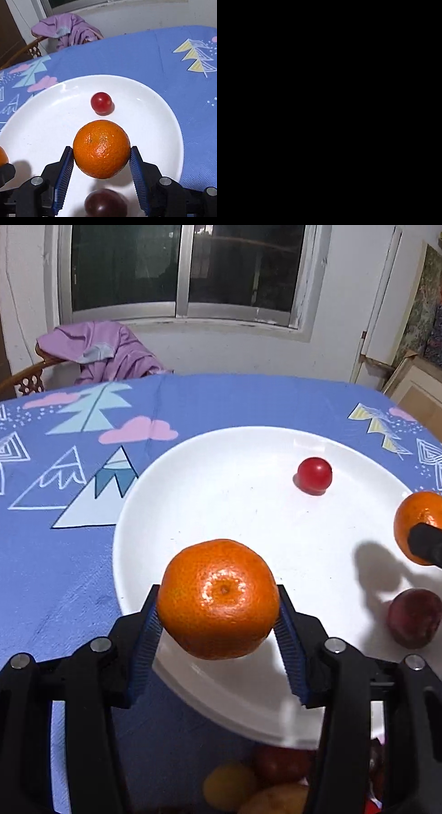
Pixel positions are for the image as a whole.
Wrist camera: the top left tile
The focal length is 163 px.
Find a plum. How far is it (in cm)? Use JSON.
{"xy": [105, 209], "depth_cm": 11.3}
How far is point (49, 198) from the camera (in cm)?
6.5
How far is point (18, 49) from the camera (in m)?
1.16
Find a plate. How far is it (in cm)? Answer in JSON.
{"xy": [38, 119], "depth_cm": 25.9}
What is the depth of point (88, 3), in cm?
112.6
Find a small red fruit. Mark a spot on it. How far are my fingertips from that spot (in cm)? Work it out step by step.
Where the fingertips would meet: at (103, 154), depth ~ 12.9 cm
Small red fruit: at (101, 102), depth ~ 22.4 cm
Ahead = object depth - fingertip depth = 22.4 - 12.9 = 9.5 cm
Right of the fingertips ~ -0.2 cm
Down from the fingertips ~ -4.6 cm
Straight-line distance = sqrt(ahead**2 + right**2 + down**2) = sqrt(9.5**2 + (-0.2)**2 + (-4.6)**2) = 10.6 cm
